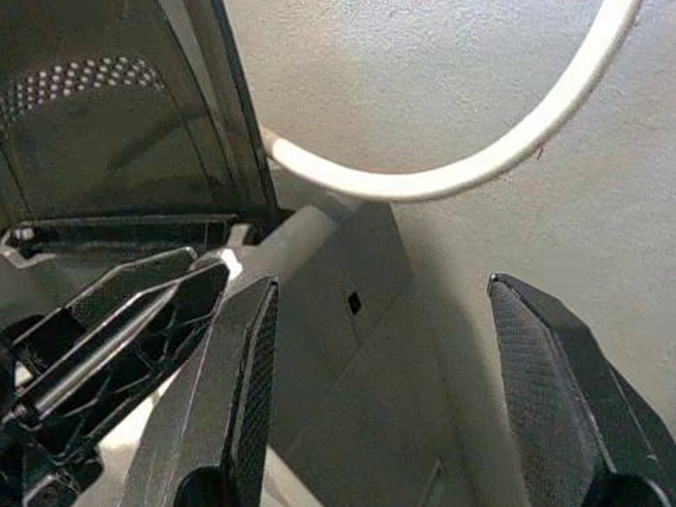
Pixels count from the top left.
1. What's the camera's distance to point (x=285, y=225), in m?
I'd say 0.398 m.
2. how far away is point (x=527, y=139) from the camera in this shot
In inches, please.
Depth: 12.2 in.
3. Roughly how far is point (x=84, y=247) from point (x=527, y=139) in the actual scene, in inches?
Best guess: 17.3 in.
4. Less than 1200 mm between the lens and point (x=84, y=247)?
Yes
